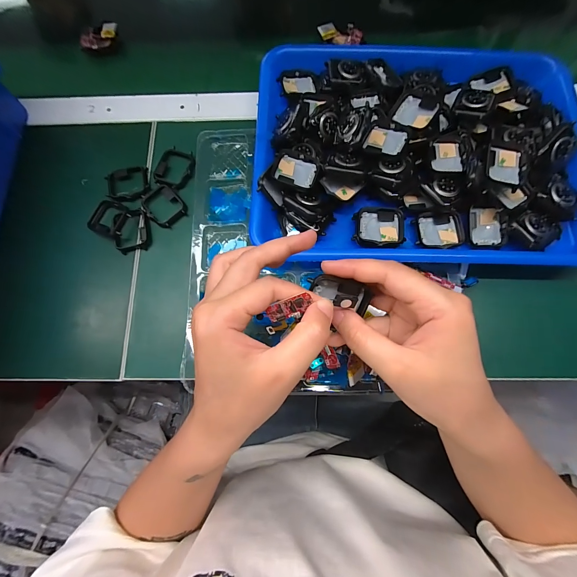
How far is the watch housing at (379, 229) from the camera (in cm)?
27.2
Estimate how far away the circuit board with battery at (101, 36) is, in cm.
36.4
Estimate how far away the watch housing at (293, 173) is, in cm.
27.0
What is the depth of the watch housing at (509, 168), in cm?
25.9
